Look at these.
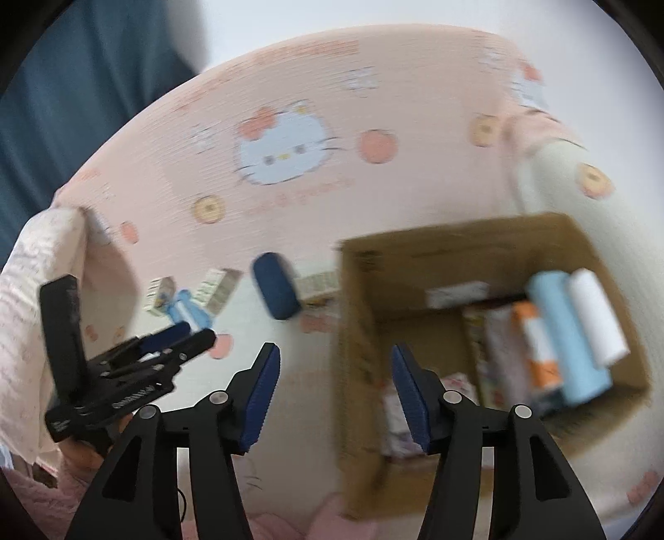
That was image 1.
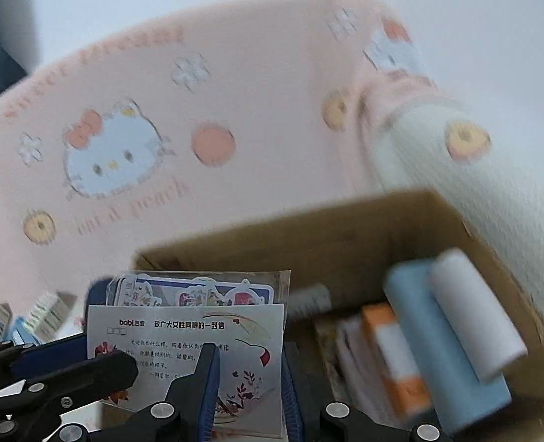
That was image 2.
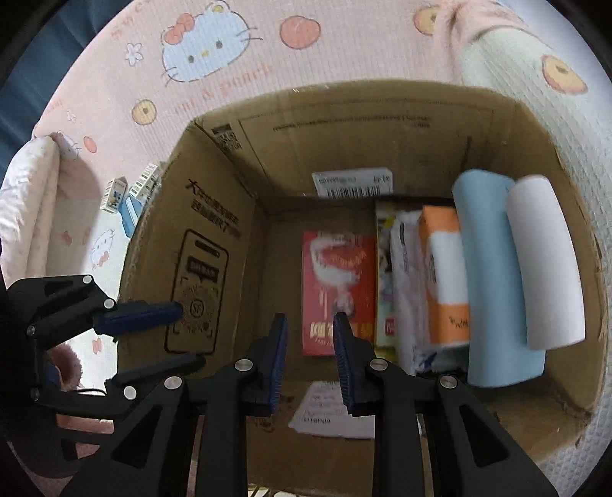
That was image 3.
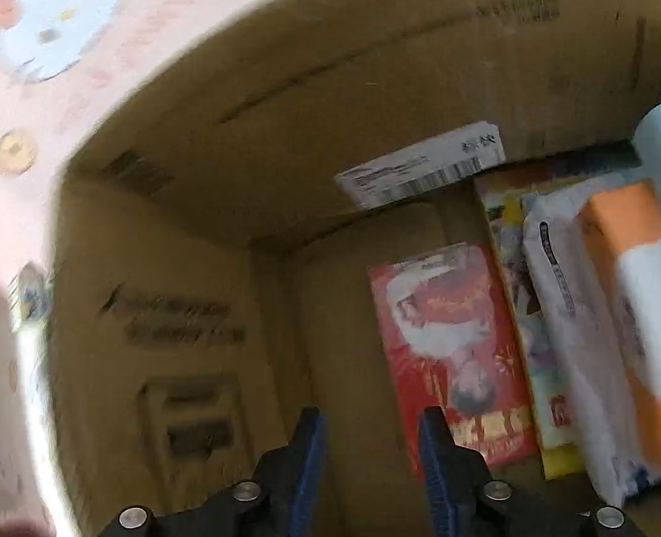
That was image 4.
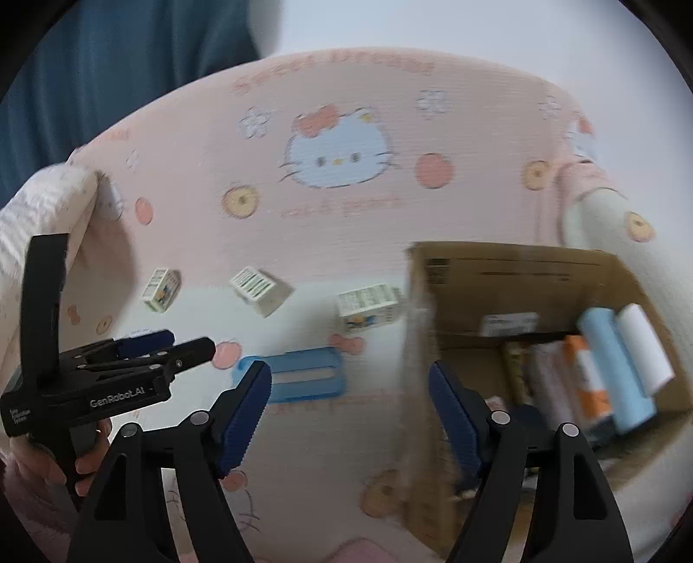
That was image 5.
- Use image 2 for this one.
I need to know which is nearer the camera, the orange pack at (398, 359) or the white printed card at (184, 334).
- The white printed card is closest.
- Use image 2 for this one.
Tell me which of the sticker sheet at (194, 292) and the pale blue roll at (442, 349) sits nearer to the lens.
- It's the sticker sheet.
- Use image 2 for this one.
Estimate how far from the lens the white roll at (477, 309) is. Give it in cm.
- It's roughly 17.0 cm from the lens.
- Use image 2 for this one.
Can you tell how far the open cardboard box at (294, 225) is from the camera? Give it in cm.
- 28.1 cm from the camera.
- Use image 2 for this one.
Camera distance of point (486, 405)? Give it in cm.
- The camera is 14.5 cm from point (486, 405).
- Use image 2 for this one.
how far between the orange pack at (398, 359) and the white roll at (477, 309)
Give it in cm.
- They're about 8.0 cm apart.
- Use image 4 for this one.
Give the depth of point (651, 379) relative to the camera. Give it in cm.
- 9.7 cm from the camera.
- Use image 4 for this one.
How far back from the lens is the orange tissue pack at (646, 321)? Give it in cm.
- Looks like 10.2 cm.
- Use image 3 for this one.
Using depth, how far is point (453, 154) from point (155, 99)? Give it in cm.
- About 46.6 cm, straight-line.
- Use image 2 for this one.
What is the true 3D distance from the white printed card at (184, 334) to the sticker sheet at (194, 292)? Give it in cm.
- Best guess: 2.1 cm.
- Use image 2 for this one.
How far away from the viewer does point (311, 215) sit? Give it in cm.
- 27.9 cm or so.
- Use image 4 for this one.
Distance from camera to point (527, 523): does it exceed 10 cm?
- No.
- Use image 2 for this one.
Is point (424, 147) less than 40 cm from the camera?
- Yes.
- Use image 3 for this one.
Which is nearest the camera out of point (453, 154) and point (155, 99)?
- Point (453, 154), I think.
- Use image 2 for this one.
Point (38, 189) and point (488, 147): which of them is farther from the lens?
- Point (38, 189) sits farther back.
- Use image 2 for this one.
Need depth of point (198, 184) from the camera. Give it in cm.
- 51.5 cm or so.
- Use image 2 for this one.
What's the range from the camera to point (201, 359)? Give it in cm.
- 10.0 cm or so.
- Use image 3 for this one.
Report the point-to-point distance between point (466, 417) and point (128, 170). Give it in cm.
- 54.1 cm or so.
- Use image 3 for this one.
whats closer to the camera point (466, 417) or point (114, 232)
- Point (466, 417) is closer.
